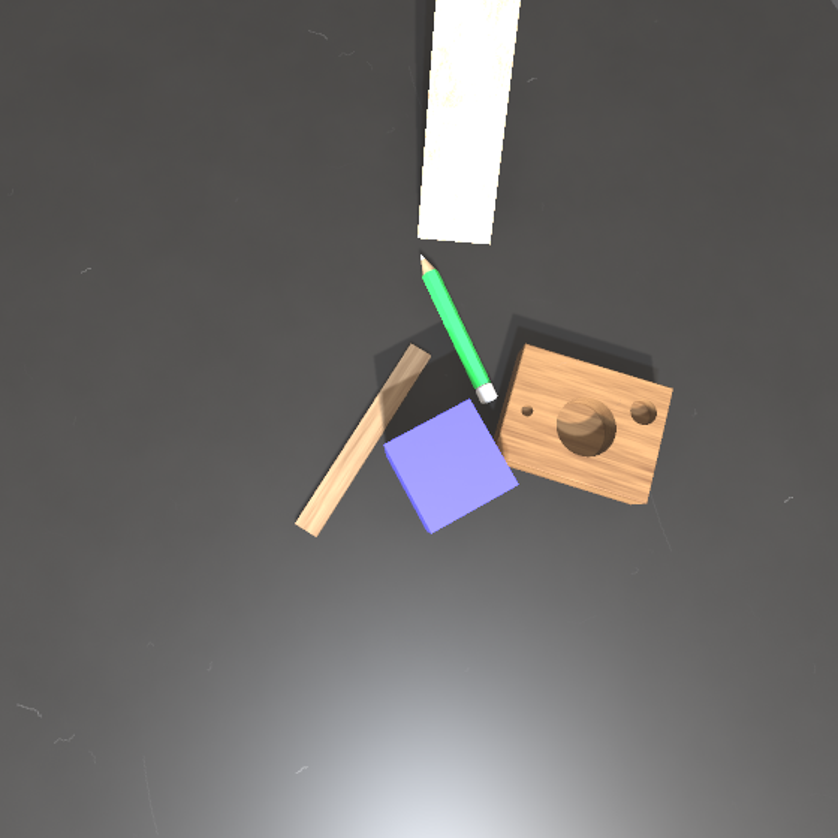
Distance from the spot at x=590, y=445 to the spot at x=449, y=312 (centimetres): 11.1 cm
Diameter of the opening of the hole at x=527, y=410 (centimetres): 0.7 cm
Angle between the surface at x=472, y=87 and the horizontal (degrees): 33 deg
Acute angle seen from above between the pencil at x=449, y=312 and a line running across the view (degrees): 66 deg
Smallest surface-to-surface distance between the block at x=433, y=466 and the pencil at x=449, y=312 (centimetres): 1.4 cm
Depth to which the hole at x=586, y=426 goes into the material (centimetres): 1.8 cm
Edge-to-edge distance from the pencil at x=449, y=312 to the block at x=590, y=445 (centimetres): 0.5 cm
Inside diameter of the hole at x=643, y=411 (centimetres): 1.5 cm
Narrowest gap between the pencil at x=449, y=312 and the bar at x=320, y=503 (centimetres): 1.5 cm
